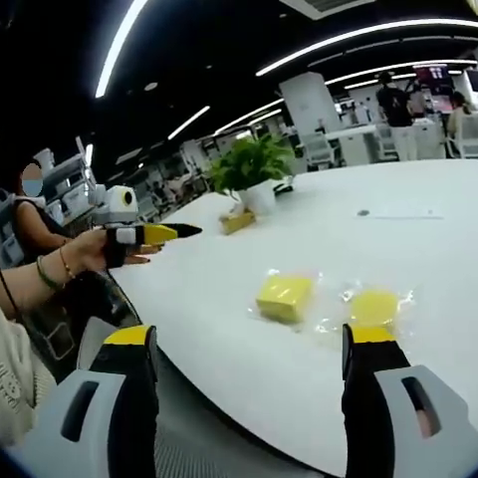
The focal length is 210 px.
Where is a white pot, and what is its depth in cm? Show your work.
Location: (259, 198)
Endpoints: (245, 205), (274, 194)
Size in the image = sqrt((274 - 245)^2 + (205 - 194)^2) = 31 px
Physical size: about 12.9 cm
Depth = focal length * physical size / size in the image = 210 * 12.9 / 31 = 87.4 cm
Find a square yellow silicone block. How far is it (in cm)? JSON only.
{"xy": [283, 296], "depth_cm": 35.0}
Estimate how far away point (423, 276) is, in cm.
27.6
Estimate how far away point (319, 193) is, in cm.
84.3
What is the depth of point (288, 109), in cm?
487.9
